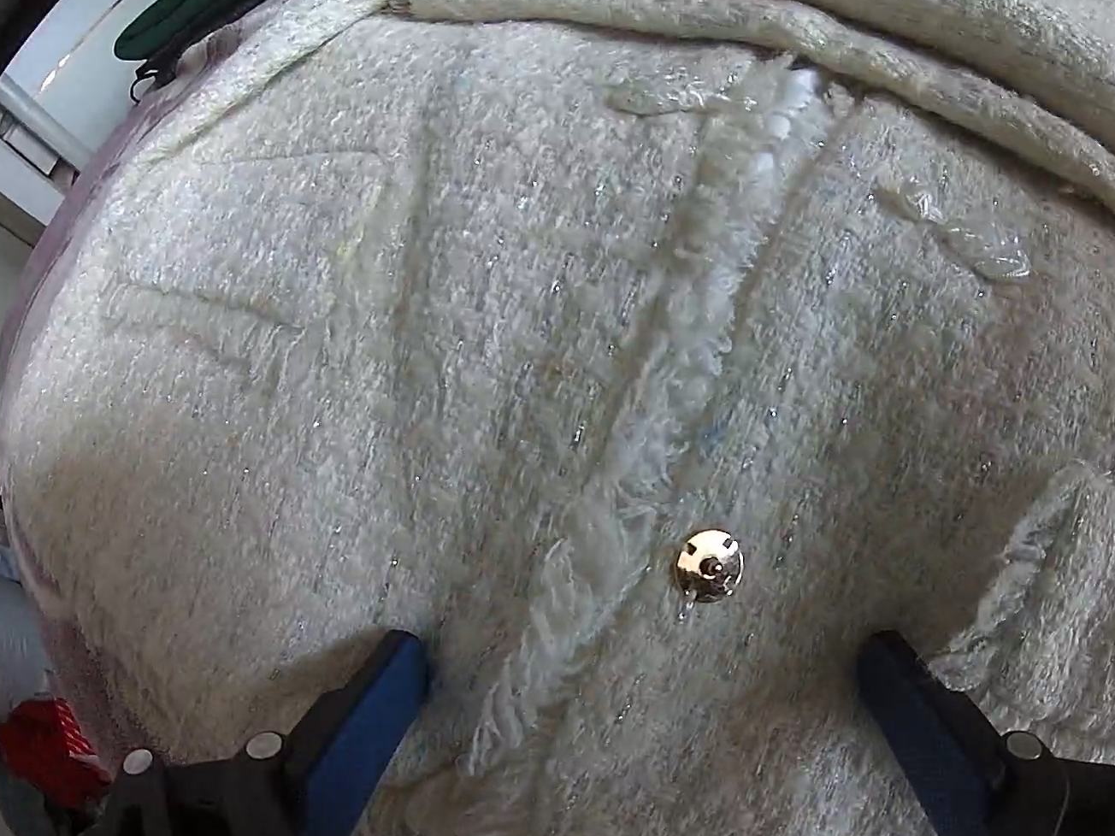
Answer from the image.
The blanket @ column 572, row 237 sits 0.107 meters from the camera.
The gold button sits 0.098 meters from the camera.
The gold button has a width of 0.013 meters.
